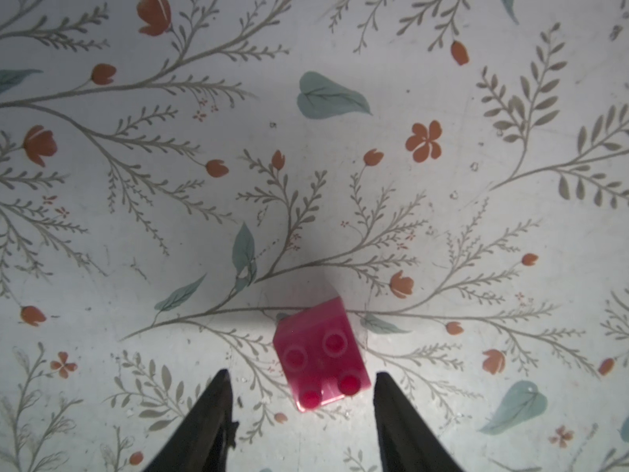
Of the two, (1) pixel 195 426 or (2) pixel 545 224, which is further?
(2) pixel 545 224

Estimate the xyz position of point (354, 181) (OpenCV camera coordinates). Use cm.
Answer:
(1.8, -2.3, 11.8)

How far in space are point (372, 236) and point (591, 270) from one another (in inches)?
3.96

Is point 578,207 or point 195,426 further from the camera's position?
point 578,207

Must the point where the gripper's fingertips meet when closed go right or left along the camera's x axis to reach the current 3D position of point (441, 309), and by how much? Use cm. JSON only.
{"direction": "right", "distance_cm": 6.0}

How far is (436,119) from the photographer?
11.6 cm

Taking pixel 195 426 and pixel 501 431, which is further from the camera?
pixel 501 431

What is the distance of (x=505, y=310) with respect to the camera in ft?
0.404

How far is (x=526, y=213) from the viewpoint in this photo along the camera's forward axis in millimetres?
119

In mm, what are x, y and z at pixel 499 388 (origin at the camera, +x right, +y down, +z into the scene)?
(88, 68, 126)

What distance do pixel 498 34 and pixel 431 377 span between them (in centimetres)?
14.5

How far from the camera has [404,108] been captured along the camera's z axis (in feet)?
0.379

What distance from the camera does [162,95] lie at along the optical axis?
0.115 metres

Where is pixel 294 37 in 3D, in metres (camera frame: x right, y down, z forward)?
(-0.009, -0.079, 0.113)

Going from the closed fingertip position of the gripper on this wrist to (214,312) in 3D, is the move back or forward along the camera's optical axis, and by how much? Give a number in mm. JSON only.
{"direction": "forward", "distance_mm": 28}

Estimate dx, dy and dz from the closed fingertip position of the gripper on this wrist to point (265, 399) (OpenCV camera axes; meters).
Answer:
(-0.022, 0.023, 0.032)

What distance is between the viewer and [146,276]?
4.80 inches

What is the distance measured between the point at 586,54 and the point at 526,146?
42mm

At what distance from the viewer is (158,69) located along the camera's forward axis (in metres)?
0.114

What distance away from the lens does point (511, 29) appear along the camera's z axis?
0.370ft

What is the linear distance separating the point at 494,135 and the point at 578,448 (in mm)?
146

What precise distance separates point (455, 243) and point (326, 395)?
8.3cm

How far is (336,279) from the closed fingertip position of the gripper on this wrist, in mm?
43

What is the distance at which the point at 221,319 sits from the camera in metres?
0.124

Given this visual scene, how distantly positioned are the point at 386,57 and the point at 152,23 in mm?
101
